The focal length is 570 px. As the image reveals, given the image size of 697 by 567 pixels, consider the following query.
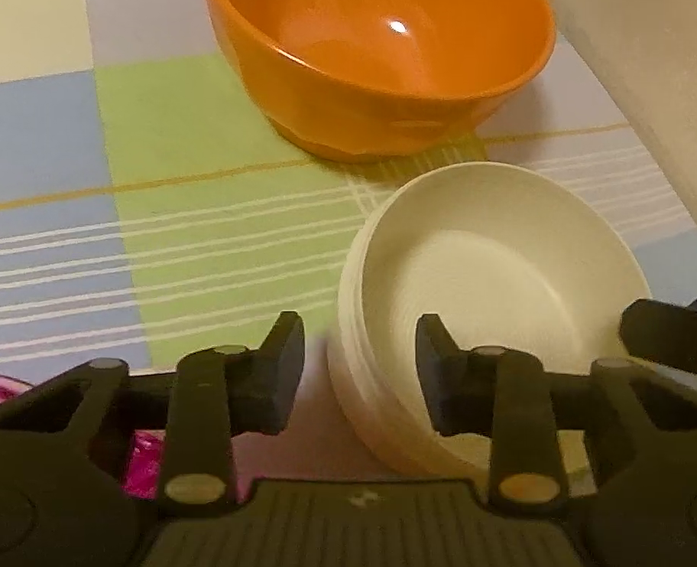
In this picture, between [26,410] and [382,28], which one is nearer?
[26,410]

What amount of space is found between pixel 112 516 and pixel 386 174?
21.2 cm

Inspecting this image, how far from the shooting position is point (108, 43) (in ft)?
0.814

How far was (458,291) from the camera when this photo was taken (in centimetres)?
21.5

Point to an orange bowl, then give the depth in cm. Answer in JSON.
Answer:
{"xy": [378, 24], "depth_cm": 26.9}

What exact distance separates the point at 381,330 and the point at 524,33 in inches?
5.39

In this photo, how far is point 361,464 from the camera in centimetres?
19.9

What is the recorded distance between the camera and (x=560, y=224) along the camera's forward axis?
20.9 centimetres

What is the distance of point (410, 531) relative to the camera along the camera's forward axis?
0.193ft

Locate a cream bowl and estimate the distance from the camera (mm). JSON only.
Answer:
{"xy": [493, 285], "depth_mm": 218}

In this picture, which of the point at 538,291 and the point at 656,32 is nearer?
the point at 538,291

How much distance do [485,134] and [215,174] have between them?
138 millimetres

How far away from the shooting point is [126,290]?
0.205 metres

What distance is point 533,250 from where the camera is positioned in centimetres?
22.0

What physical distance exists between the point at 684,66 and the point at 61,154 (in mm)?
330

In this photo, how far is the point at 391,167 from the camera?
253mm

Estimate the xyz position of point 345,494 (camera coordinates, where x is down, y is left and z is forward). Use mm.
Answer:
(25, 0, 65)

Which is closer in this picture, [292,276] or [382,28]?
[292,276]

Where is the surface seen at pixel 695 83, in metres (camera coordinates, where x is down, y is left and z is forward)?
(-0.107, -0.199, 0.269)
